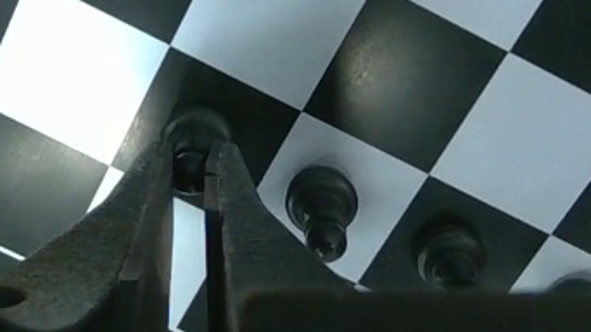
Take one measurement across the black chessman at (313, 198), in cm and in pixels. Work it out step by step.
Real size: about 1.6 cm
Edge pixels: (293, 178), (346, 230)
Size in pixels = sqrt((346 - 293)^2 + (230 - 178)^2) = 74 px
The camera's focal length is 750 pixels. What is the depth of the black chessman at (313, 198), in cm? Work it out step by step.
Depth = focal length * real size / size in pixels = 750 * 1.6 / 74 = 16.2 cm
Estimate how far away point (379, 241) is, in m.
0.17
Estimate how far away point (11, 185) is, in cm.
17.0
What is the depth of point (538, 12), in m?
0.15
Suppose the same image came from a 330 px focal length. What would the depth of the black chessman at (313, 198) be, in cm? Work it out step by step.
Depth = focal length * real size / size in pixels = 330 * 1.6 / 74 = 7.1 cm
